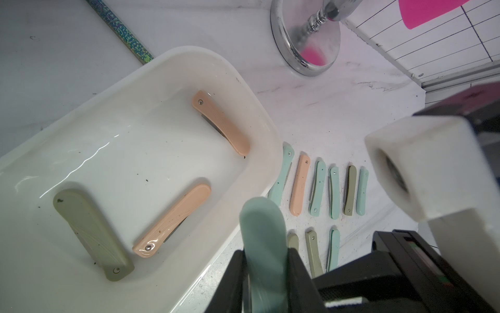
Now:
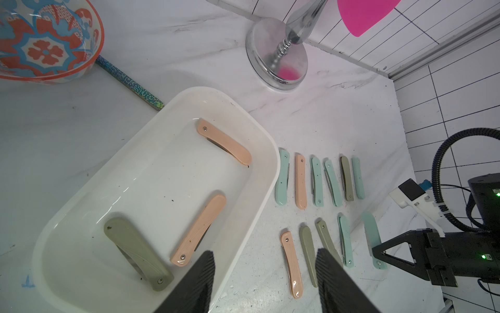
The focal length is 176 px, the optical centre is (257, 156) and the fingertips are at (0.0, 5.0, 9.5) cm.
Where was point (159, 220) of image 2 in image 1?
[127, 201]
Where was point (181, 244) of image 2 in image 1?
[148, 233]
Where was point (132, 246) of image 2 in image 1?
[86, 227]
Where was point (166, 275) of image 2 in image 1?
[125, 265]
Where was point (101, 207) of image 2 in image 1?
[53, 173]
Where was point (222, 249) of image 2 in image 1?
[196, 247]
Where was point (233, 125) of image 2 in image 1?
[235, 105]
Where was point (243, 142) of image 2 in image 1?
[243, 128]
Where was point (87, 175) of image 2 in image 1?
[40, 129]
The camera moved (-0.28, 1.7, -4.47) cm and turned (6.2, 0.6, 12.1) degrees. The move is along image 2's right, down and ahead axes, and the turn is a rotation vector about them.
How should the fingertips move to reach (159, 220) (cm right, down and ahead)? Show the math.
Same point in image 1: (127, 201)
Lens distortion: small
Corrected for the turn = (127, 201) rotated by (-6.2, -0.6, -12.1) degrees = (133, 251)
Shift in y = 251 - 220 = 31 px
Pixels from centre = 251 - 156 = 95 px
Depth = (focal length * move down - pixels from centre * move ahead) / shift = (176 * 1.7 - 95 * (-4.47)) / 31 = (299.2 - (-424.65)) / 31 = 723.85 / 31 = 23.4 cm
Right of the camera ≈ -13.0 cm
Down from the camera ≈ 8.0 cm
From the fingertips = (right, down, depth) - fingertips = (-13.0, 8.0, 23.4) - (0.0, 5.0, 9.5) = (-13.0, 3.0, 13.9) cm
Would closing now pinch that exact spot? no
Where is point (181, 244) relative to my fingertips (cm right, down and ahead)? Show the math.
Same point in image 1: (148, 233)
Lens distortion: small
Corrected for the turn = (148, 233) rotated by (-6.2, -0.6, -12.1) degrees = (160, 281)
Shift in y = 281 - 244 = 37 px
Pixels from centre = 281 - 156 = 125 px
Depth = (focal length * move down - pixels from centre * move ahead) / shift = (176 * 1.7 - 125 * (-4.47)) / 37 = (299.2 - (-558.75)) / 37 = 857.95 / 37 = 23.2 cm
Right of the camera ≈ -10.1 cm
Down from the camera ≈ 10.9 cm
From the fingertips = (right, down, depth) - fingertips = (-10.1, 10.9, 23.2) - (0.0, 5.0, 9.5) = (-10.1, 5.9, 13.7) cm
Would closing now pinch that exact spot? no
